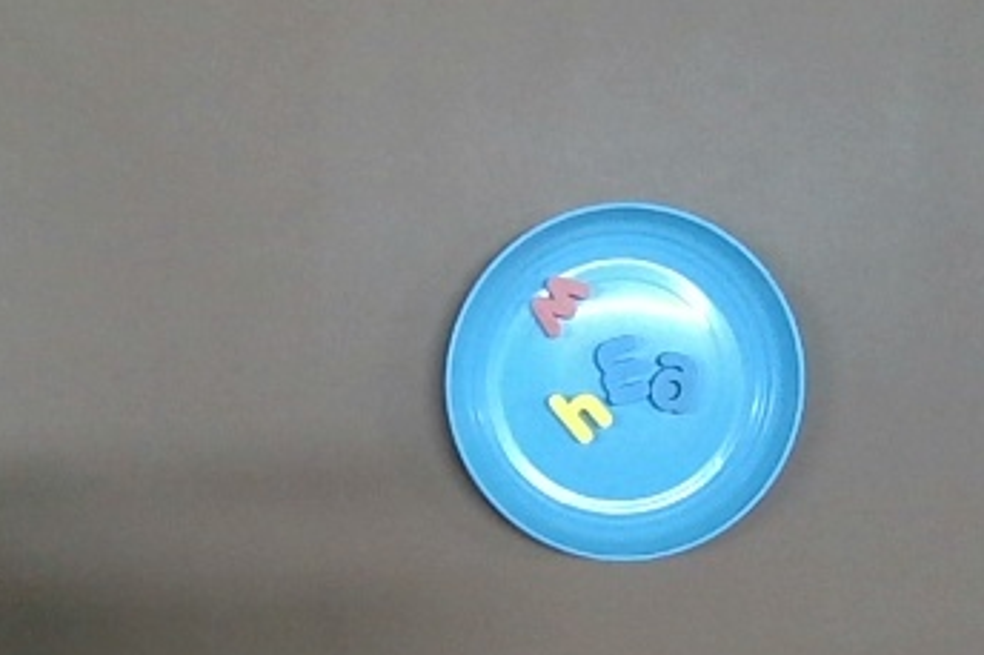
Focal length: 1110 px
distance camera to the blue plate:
62.7 cm.
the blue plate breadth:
19.6 cm.
